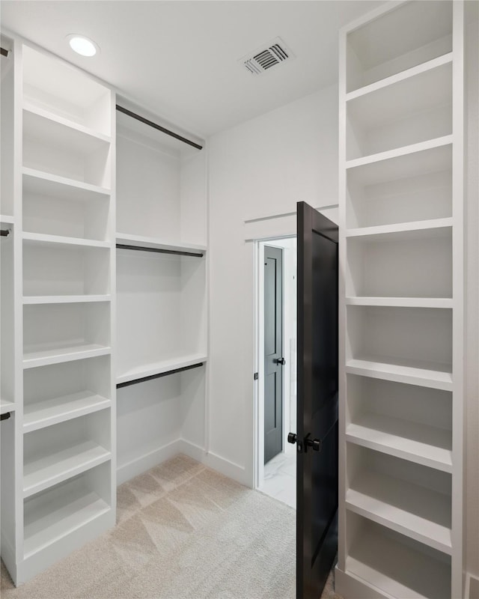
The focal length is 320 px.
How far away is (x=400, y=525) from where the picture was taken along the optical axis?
1.49 meters

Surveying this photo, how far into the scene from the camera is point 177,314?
317cm

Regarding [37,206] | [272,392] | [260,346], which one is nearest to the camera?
[37,206]

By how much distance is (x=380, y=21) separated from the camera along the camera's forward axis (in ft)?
5.20

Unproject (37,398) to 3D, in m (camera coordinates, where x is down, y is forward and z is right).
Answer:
(0.67, 2.16, -1.36)

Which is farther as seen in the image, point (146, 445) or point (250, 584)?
point (146, 445)

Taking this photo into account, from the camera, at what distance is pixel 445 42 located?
5.42 feet

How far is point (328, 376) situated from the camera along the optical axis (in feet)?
5.75

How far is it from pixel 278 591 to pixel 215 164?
9.96 feet

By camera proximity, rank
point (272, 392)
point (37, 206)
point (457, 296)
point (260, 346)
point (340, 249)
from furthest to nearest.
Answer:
point (272, 392), point (260, 346), point (37, 206), point (340, 249), point (457, 296)

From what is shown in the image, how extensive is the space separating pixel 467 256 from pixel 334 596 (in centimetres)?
189

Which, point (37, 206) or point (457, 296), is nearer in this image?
point (457, 296)

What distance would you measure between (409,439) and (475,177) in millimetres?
1339

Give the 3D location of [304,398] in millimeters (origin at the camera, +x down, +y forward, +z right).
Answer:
(421, 1357, 278)

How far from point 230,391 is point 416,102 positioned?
93.6 inches

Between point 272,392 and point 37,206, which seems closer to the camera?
point 37,206

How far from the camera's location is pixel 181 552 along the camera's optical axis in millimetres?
1972

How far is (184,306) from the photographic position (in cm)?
315

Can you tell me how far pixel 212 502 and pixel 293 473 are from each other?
86 cm

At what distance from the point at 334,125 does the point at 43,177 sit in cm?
186

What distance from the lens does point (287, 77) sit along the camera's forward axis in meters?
2.06

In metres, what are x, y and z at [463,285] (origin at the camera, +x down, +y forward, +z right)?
(-0.06, 1.37, 0.96)

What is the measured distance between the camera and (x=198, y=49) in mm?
1817
